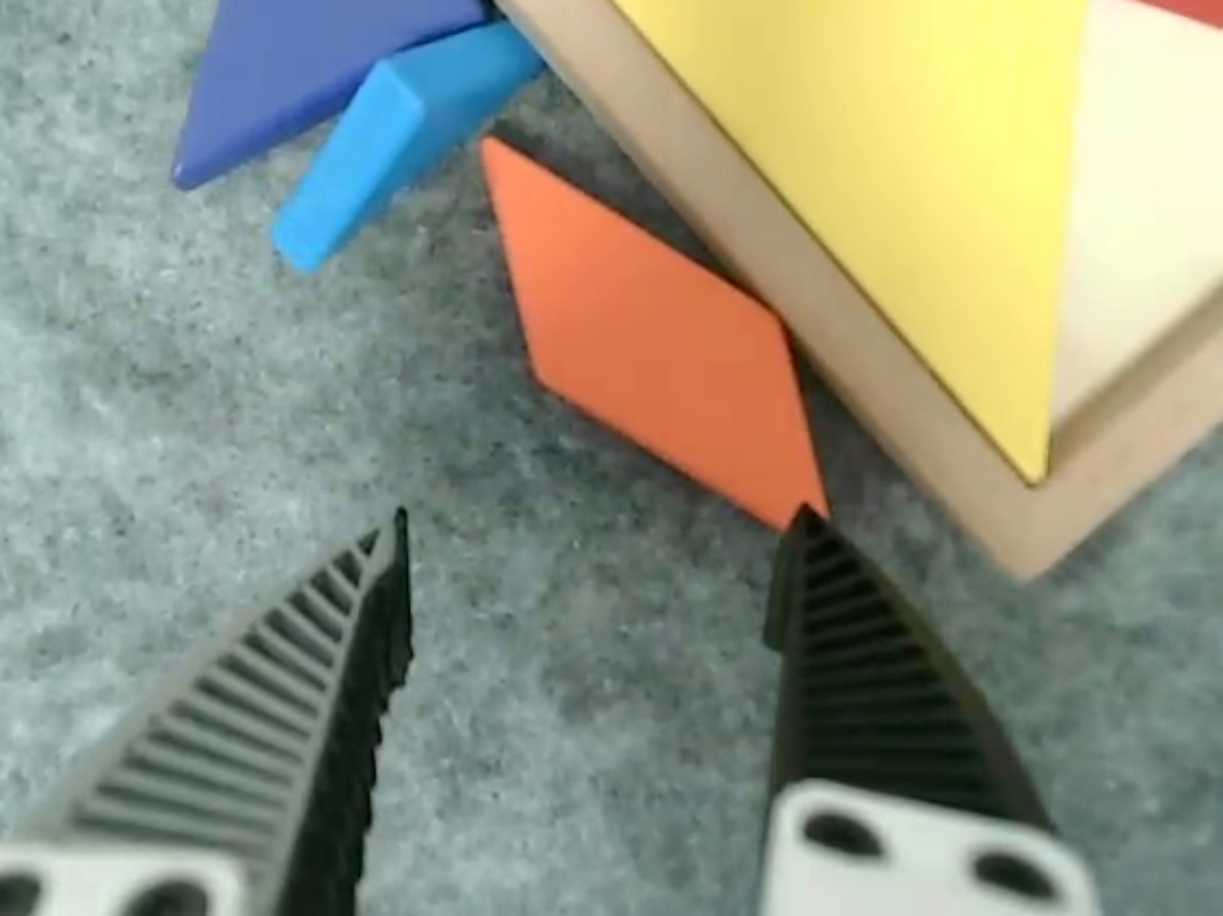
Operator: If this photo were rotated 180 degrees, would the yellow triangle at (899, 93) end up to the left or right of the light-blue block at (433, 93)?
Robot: left
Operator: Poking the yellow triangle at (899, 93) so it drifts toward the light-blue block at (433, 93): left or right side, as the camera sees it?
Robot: right
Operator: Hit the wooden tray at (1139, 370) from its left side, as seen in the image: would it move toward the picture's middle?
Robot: no
